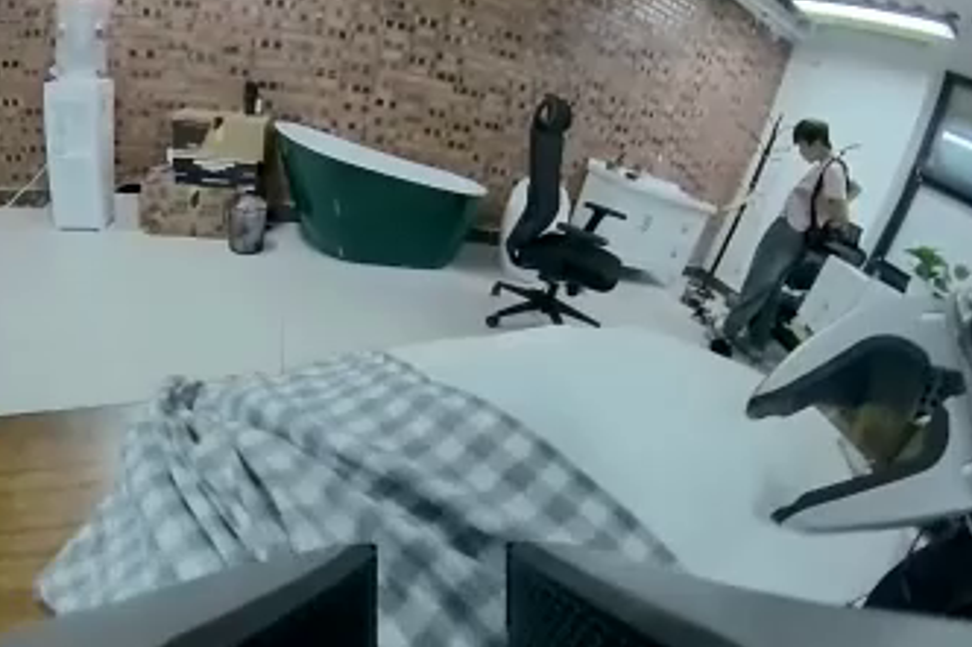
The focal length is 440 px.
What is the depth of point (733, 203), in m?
4.03
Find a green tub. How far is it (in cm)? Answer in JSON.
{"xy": [370, 185], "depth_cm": 231.0}
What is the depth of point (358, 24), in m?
2.39
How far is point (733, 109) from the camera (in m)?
3.46
